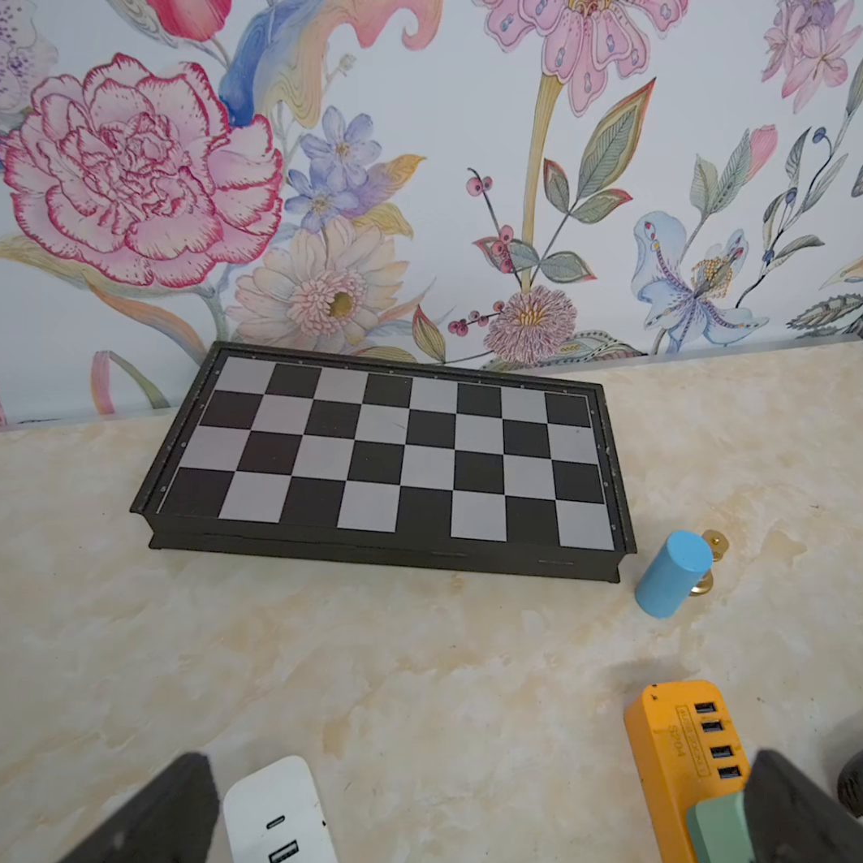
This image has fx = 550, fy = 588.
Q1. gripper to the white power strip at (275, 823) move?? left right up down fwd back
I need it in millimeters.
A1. 95 to the left; 159 down; 94 forward

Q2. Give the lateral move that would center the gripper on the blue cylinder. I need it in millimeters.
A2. 122 to the right

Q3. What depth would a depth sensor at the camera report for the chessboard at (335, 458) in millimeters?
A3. 374

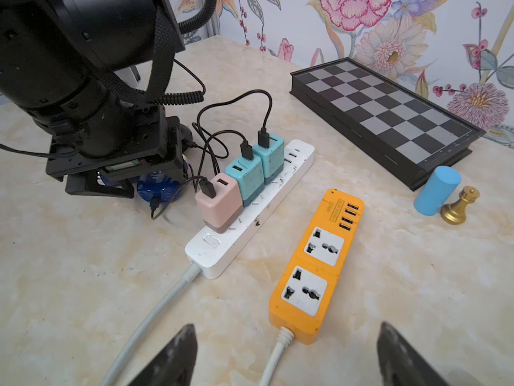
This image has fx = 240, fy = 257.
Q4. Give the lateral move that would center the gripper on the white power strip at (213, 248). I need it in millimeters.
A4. 79 to the left

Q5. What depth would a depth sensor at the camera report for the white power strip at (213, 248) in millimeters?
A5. 251

